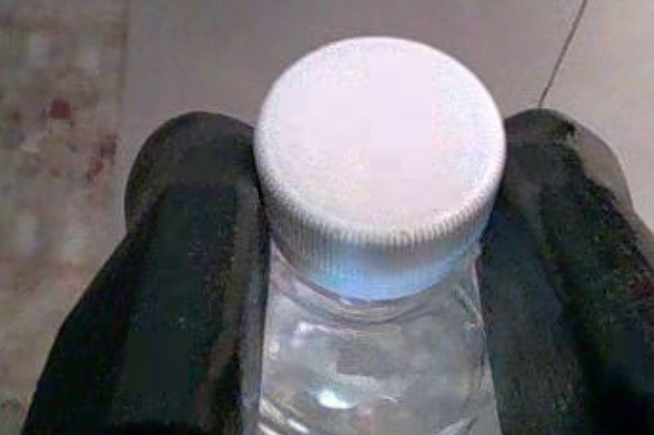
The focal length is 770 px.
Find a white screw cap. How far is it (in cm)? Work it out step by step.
Pixel: (379, 135)
Edges: (380, 38), (380, 299)
Size in pixels = 299 - 38 = 261 px
Actual size ≈ 3.0 cm
Distance from the camera = focal length · actual size / size in pixels = 770 · 3.0 / 261 = 8.9 cm
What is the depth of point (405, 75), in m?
0.088
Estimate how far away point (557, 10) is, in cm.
65.5
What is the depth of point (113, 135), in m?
0.736
